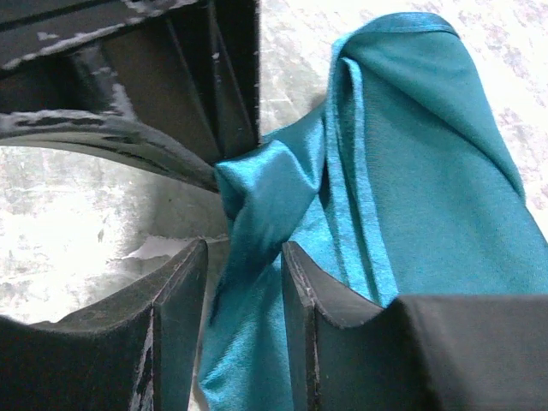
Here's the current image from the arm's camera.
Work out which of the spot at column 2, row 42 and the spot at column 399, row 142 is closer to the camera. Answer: the spot at column 2, row 42
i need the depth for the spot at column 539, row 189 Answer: approximately 18.1 cm
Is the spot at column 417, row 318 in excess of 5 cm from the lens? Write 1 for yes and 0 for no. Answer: 0
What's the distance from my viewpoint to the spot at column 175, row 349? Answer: approximately 9.3 cm
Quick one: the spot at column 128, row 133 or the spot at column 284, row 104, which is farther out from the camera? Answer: the spot at column 284, row 104
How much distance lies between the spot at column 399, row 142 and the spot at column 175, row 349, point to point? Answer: approximately 13.8 cm
